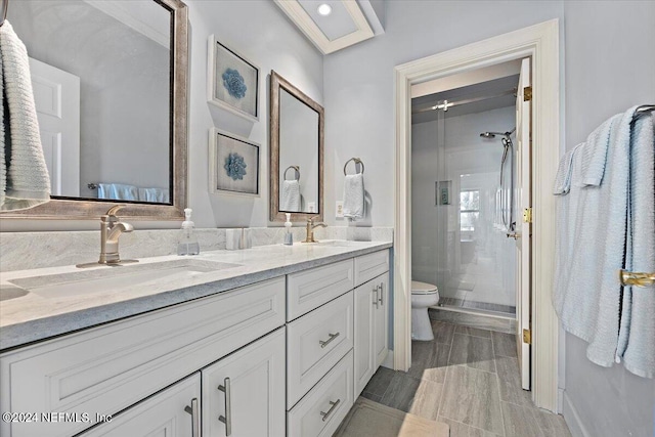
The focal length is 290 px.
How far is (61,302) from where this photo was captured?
50 centimetres

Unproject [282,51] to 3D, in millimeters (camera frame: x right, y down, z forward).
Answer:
(-284, -1063, 1857)

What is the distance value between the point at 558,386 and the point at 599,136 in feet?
4.43

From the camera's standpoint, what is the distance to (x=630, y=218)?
0.78m

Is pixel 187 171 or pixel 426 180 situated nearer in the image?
pixel 187 171

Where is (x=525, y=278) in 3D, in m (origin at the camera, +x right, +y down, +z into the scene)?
(1.17, 0.36, 1.72)

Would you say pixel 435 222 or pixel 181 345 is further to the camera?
pixel 435 222

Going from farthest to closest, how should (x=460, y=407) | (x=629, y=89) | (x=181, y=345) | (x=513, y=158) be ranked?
(x=513, y=158) > (x=460, y=407) > (x=629, y=89) > (x=181, y=345)

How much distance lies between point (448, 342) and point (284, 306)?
198 cm

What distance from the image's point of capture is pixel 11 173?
611 mm

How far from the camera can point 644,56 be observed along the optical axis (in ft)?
2.78

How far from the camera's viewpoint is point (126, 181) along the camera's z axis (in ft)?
3.52

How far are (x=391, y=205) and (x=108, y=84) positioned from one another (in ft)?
5.17

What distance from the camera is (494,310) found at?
294 centimetres

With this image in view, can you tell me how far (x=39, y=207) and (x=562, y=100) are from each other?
2.26m

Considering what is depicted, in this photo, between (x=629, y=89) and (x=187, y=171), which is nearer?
(x=629, y=89)

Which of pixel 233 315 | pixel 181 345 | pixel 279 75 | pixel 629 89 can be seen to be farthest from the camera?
pixel 279 75

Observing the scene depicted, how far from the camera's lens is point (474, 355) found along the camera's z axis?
2.14 meters

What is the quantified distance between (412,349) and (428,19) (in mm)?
2323

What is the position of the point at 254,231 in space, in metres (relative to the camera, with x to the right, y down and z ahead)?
(-0.40, 0.07, 1.60)

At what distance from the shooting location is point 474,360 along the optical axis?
6.77ft

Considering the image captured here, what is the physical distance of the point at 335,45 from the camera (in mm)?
2139

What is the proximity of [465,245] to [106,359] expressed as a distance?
334 cm
